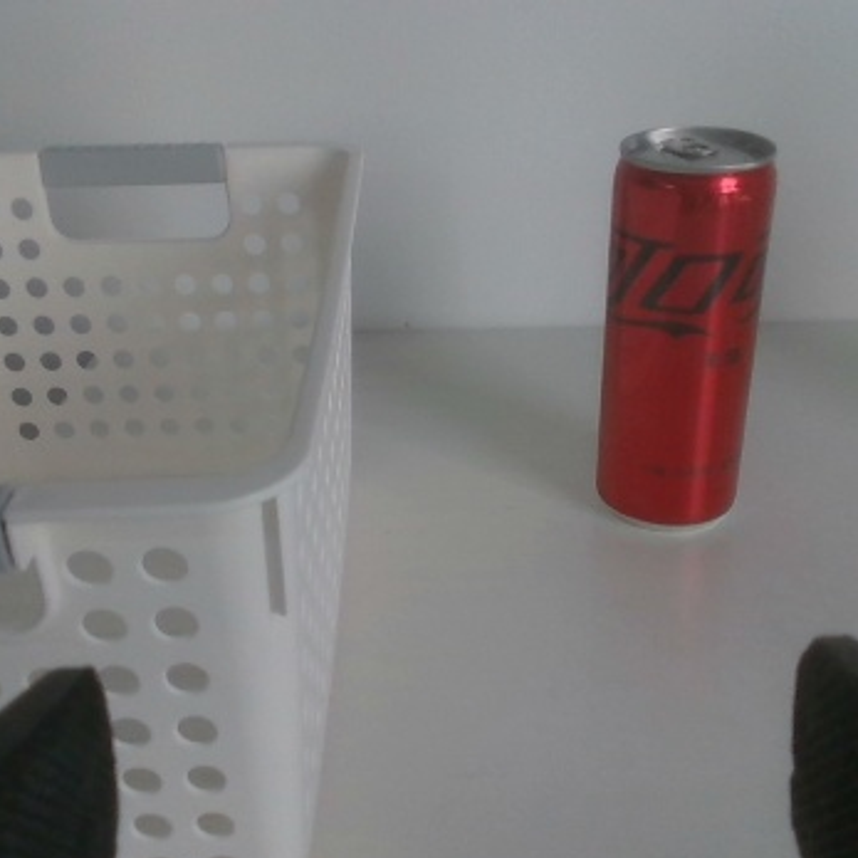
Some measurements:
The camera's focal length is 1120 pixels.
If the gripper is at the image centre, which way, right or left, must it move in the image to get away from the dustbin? right
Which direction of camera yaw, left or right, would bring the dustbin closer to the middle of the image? left
